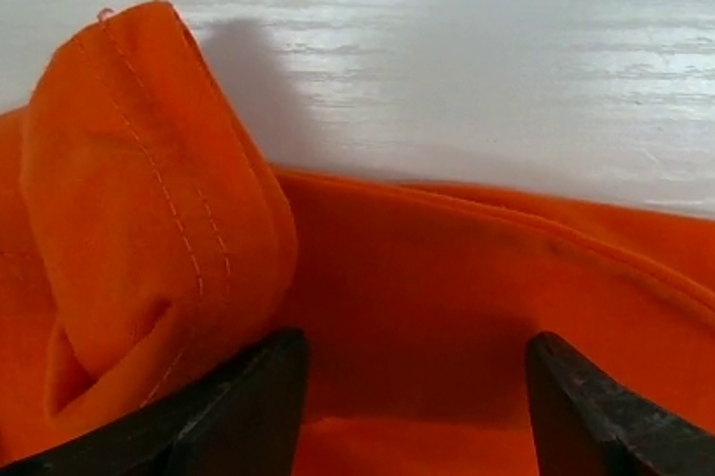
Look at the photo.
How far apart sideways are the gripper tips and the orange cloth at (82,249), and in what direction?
left: 5.8 cm

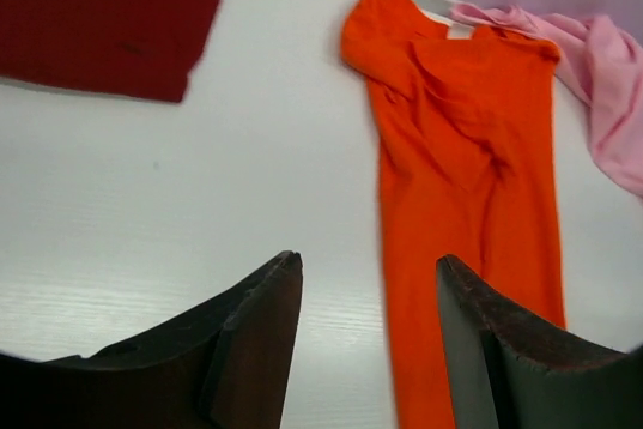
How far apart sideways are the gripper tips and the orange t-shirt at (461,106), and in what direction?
right: 8.6 cm

